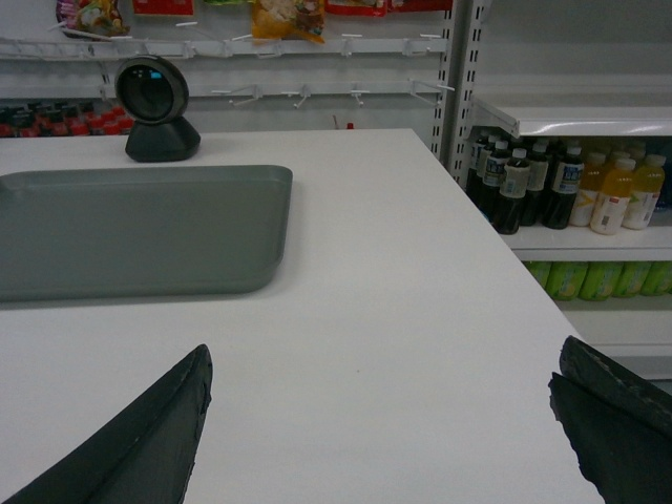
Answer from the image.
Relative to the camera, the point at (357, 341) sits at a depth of 27.8 centimeters.
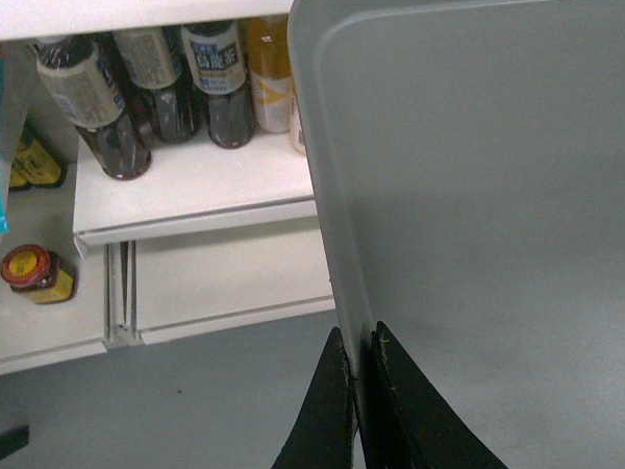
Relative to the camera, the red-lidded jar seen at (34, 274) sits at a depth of 66.7 centimeters.
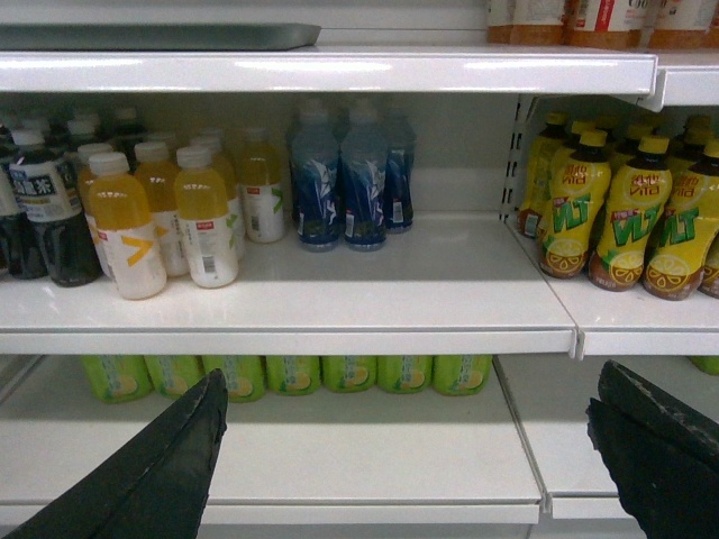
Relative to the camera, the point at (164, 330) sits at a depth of 54.5 centimeters.
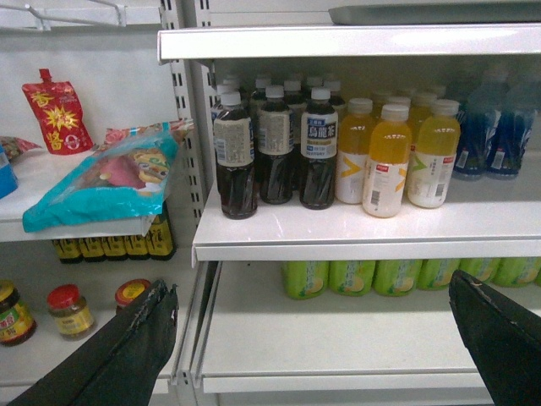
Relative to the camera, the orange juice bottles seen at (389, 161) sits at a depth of 54.4 centimeters.
